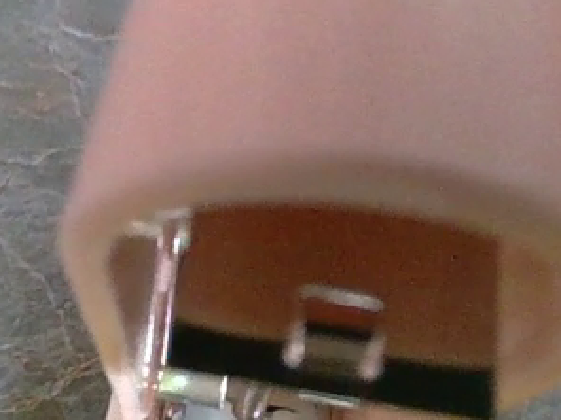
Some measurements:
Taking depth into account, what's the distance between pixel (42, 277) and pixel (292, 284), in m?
~0.044 m
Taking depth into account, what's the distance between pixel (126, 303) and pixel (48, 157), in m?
~0.033 m
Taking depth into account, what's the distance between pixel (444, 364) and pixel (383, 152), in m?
~0.018 m
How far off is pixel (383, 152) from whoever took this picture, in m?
Approximately 0.052 m.
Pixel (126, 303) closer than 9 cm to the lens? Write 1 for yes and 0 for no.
1
